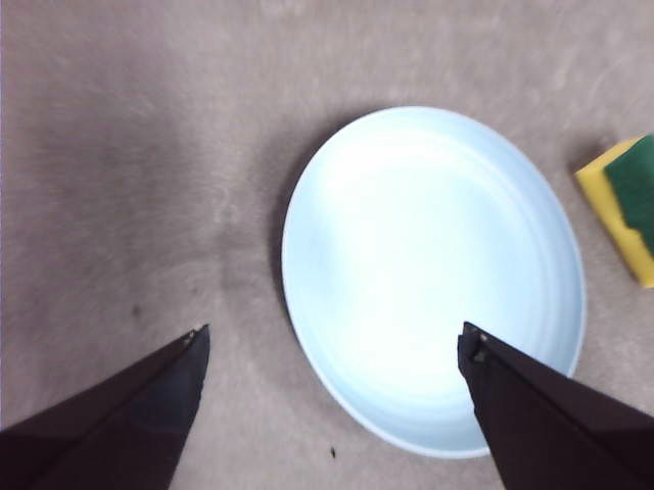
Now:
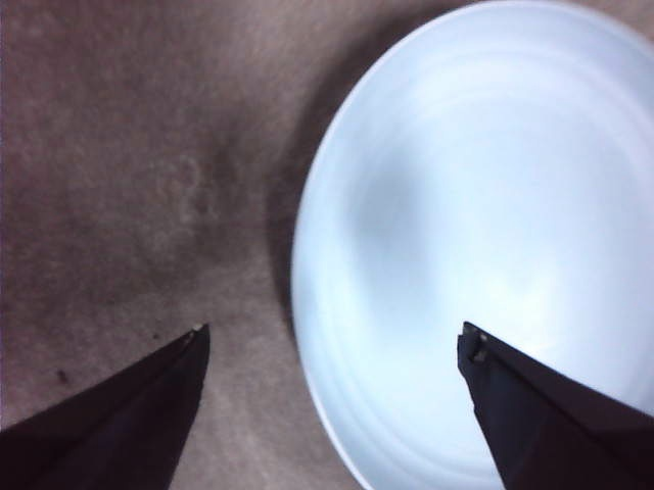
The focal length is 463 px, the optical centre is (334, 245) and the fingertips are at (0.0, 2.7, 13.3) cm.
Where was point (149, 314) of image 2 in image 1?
[192, 275]
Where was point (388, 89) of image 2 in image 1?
[334, 159]
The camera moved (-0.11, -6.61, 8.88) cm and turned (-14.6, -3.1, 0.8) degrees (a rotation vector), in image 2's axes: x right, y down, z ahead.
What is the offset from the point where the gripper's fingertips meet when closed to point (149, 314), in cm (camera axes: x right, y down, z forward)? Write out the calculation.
Same point in image 1: (192, 275)
Lens distortion: small
Without the rotation = (192, 275) rotated by (14.6, 3.1, -0.8) degrees = (217, 158)
Shift in y = 158 − 314 = -156 px
Pixels from centre = 158 − 245 = -87 px
Depth = (focal length × move down − pixels from centre × move ahead) ÷ shift = (463 × (-6.61) − (-87) × 8.88) ÷ (-156) = (-3060.43 − (-772.56)) ÷ (-156) = -2287.87 ÷ (-156) = 14.7 cm
Right of the camera = (x − centre x) × depth ÷ focal length = (149 − 334) × 14.7 ÷ 463 = -5.9 cm
Down from the camera = (y − centre y) × depth ÷ focal length = (314 − 245) × 14.7 ÷ 463 = 2.2 cm
Offset = (right, down, depth) − fingertips = (-5.9, 2.2, 14.7) − (0.0, 2.7, 13.3) = (-5.9, -0.5, 1.4) cm
Would the fingertips close on that exact spot? no
